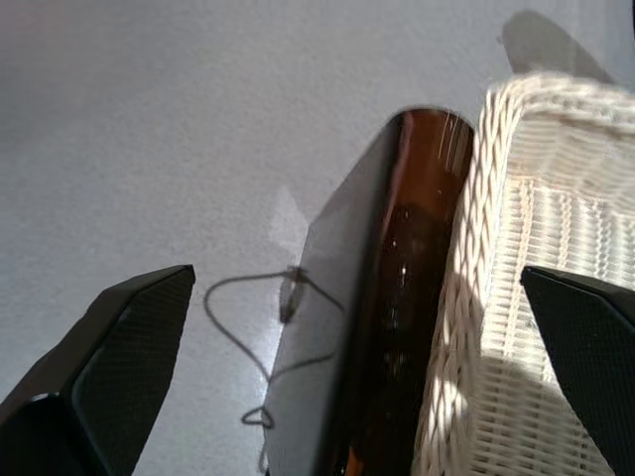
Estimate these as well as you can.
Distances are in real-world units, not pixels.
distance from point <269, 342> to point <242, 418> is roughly 10.6 cm
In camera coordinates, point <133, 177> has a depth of 56.9 cm.
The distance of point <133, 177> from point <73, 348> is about 56.0 cm.
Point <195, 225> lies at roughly 55.4 cm from the camera.
